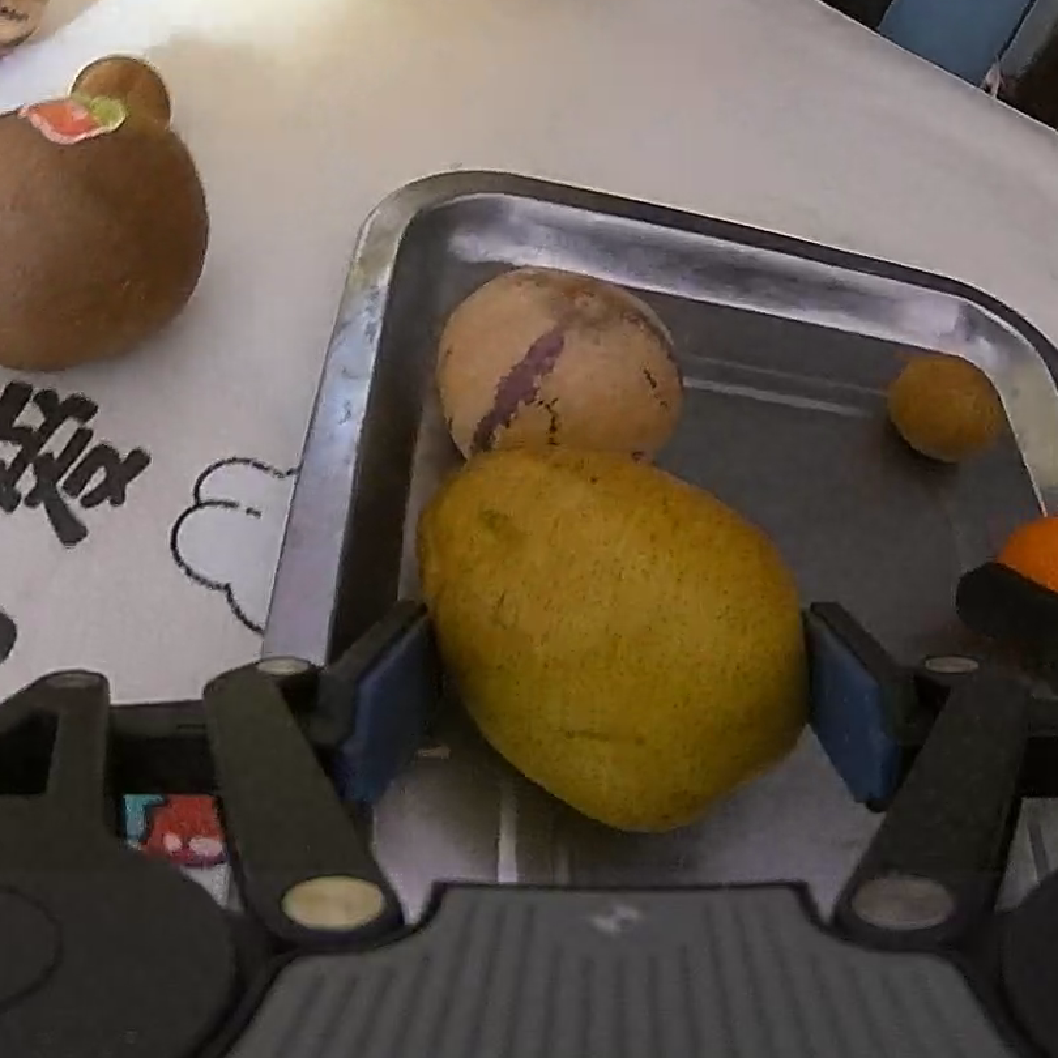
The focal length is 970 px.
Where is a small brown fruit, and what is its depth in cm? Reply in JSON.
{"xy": [946, 406], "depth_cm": 23.4}
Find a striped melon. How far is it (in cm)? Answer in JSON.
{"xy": [558, 365], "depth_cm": 17.9}
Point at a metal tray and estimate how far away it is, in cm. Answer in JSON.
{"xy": [349, 423], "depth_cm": 18.4}
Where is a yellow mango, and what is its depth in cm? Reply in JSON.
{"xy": [610, 632], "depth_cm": 12.5}
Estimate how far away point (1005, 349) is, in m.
0.278
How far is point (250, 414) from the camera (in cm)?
19.1
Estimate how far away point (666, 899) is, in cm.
5.9
